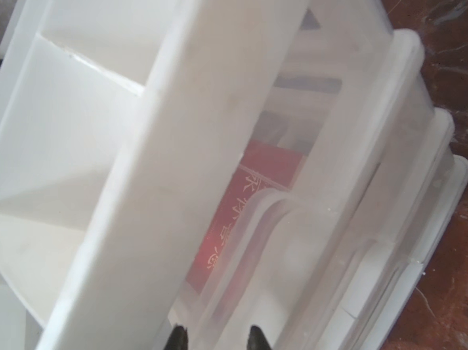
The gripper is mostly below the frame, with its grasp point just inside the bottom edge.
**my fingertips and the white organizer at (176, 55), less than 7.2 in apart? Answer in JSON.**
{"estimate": true}

